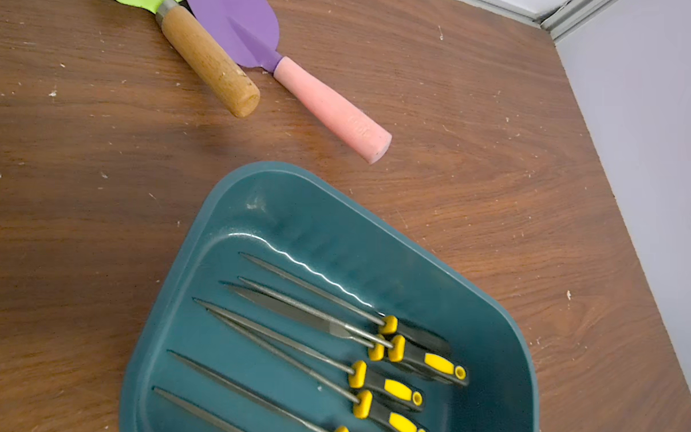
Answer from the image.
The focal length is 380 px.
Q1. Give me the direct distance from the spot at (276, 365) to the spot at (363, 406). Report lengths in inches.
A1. That's roughly 2.5 in.

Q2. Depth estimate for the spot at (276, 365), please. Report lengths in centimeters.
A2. That's 23.4 cm.

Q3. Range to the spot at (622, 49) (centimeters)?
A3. 65.7 cm, roughly.

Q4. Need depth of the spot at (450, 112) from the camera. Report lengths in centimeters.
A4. Somewhere near 45.9 cm.

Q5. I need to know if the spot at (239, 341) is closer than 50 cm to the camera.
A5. Yes.

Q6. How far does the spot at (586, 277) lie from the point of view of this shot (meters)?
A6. The spot at (586, 277) sits about 0.529 m away.

